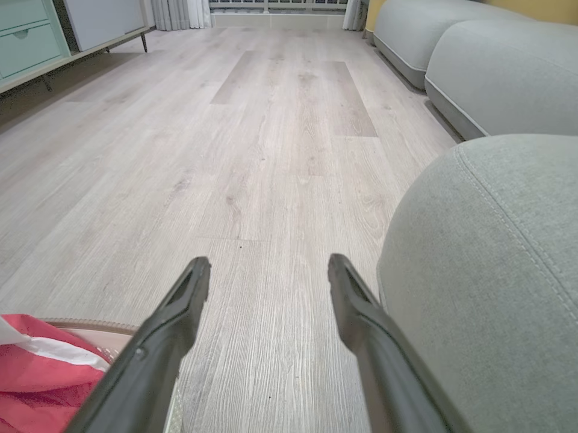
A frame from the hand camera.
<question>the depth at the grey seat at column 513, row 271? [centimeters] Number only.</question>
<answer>24.3</answer>
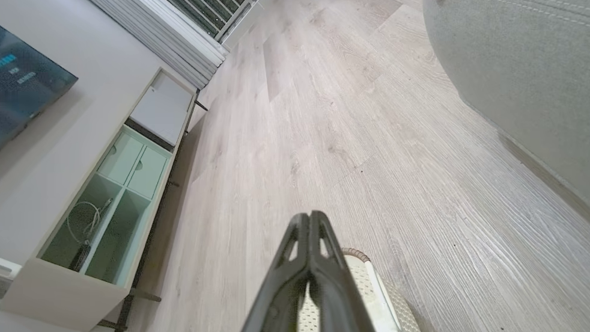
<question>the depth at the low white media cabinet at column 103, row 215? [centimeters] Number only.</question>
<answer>147.7</answer>
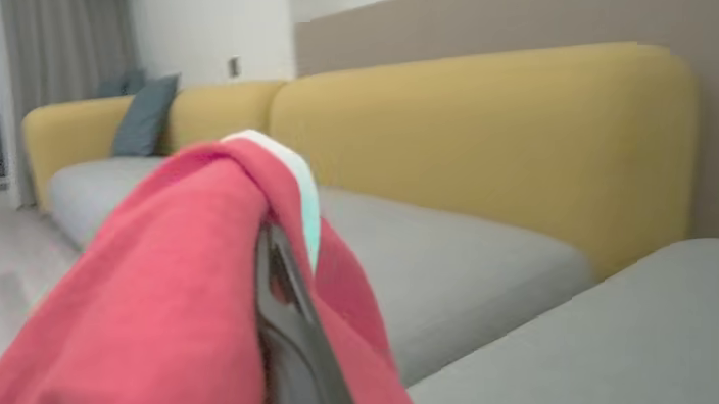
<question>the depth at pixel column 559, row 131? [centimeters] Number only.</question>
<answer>104.6</answer>
